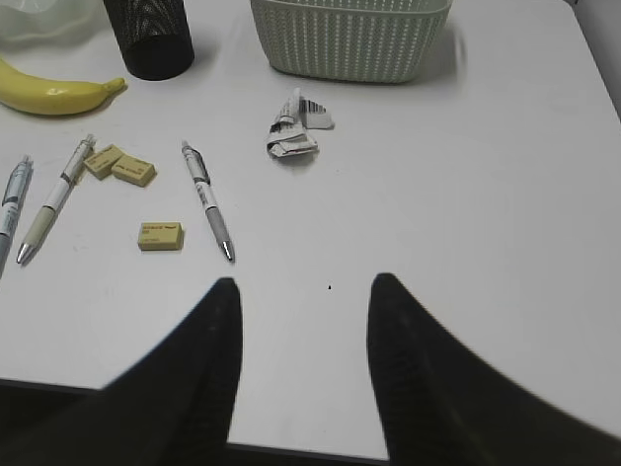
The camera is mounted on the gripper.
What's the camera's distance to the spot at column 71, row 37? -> About 546 mm.
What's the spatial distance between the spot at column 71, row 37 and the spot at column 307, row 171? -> About 337 mm.
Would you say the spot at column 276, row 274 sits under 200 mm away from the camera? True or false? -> False.
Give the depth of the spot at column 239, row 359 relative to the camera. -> About 116 mm.
